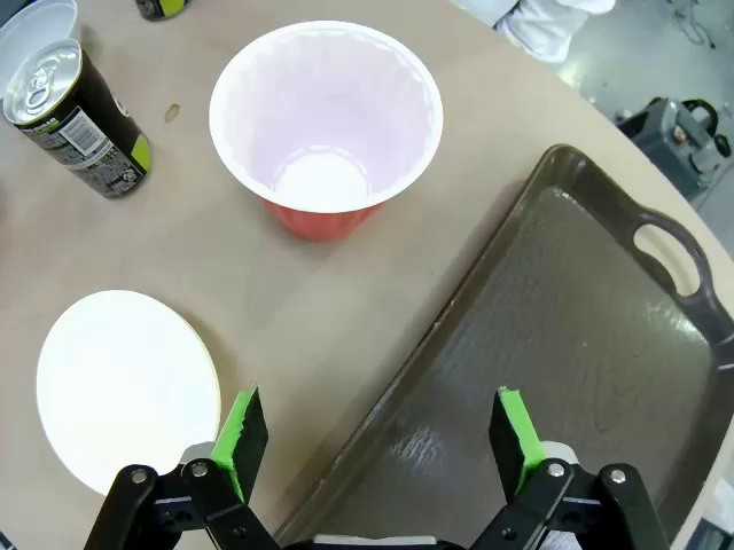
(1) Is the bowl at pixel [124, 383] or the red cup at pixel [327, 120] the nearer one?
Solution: The bowl
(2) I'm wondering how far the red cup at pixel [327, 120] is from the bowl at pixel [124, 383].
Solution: 186mm
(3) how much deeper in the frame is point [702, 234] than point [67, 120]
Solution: 155mm
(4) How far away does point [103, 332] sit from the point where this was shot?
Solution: 187mm
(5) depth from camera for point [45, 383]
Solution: 175mm
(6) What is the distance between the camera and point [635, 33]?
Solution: 1303mm
